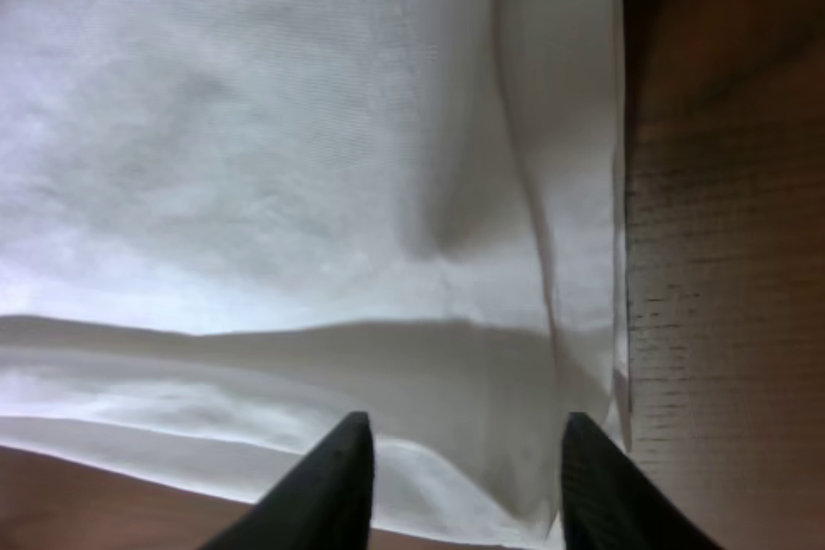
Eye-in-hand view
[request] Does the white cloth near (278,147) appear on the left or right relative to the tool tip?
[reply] left
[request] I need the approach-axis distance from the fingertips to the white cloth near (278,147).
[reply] 5.4 cm
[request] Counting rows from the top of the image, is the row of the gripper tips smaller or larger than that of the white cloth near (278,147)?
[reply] larger
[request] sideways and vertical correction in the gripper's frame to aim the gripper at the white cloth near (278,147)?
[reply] left: 4.5 cm, then up: 4.1 cm
